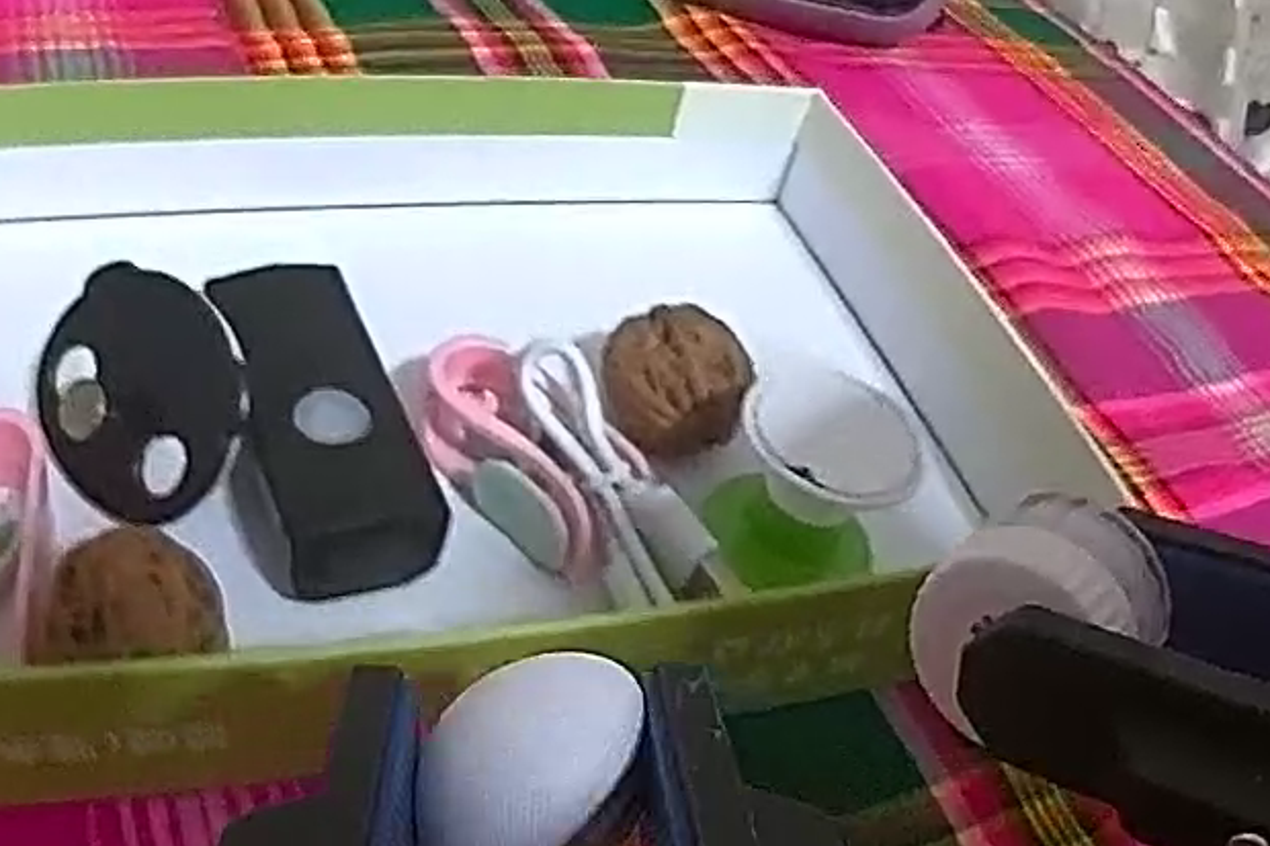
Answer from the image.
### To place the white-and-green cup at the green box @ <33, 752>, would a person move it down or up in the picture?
down

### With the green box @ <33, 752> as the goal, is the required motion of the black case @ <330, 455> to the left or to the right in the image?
left

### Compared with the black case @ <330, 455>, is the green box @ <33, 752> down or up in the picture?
down

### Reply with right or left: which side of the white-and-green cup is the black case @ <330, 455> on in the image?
left

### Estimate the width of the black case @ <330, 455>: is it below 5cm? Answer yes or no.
yes

